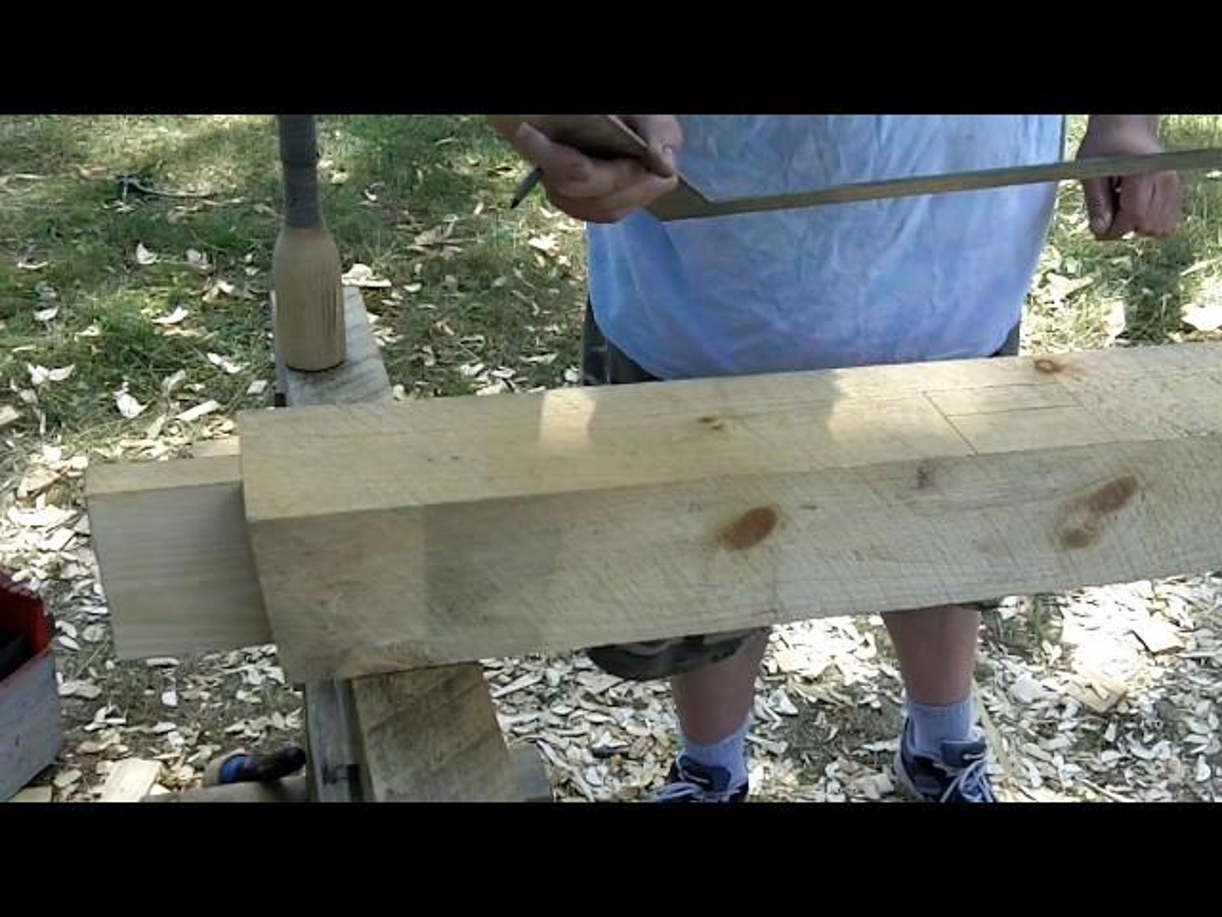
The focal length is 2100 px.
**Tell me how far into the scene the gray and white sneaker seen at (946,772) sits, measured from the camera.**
Looks like 272.9 centimetres.

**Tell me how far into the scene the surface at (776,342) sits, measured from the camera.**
Looks like 212.6 centimetres.

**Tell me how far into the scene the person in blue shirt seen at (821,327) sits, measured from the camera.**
Looks like 211.6 centimetres.

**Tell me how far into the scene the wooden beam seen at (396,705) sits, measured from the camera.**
Looks like 174.9 centimetres.

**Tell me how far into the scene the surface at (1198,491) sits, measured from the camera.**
Looks like 173.7 centimetres.

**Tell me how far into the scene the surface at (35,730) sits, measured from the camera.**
Looks like 283.2 centimetres.

